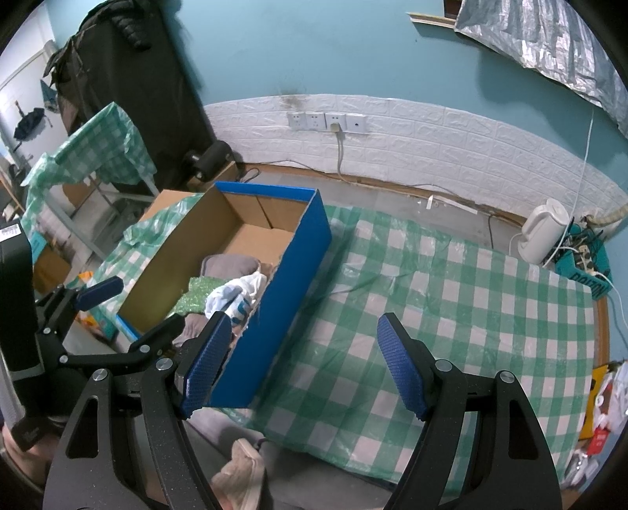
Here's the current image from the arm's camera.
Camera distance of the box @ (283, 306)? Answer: 0.301 m.
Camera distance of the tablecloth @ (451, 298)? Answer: 0.330 m.
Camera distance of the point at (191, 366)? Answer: 0.075 m.
